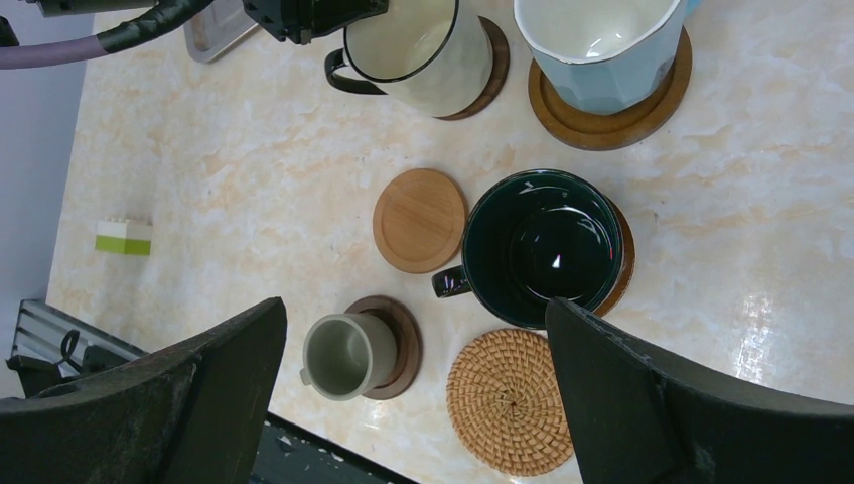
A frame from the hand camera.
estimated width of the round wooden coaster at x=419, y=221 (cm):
8.8
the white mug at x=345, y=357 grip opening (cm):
7.4
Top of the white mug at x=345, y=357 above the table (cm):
5.9
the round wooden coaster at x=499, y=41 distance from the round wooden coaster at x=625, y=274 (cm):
20.8
